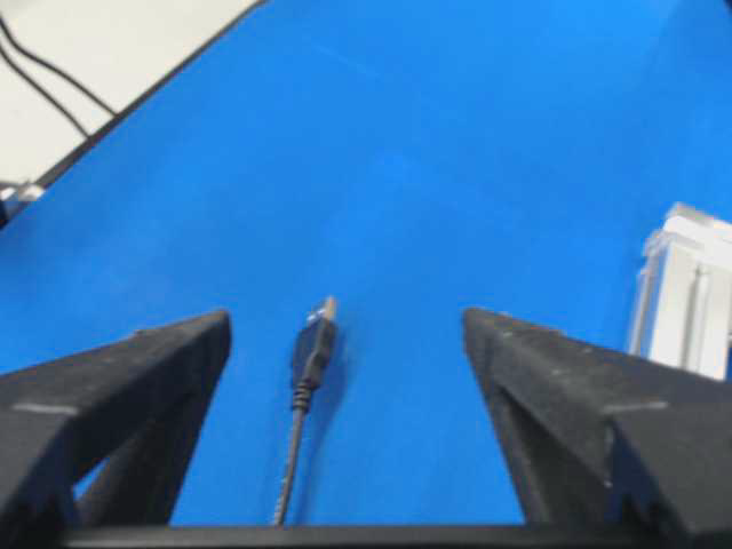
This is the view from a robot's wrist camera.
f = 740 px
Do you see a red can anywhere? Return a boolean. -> False
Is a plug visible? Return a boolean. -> True
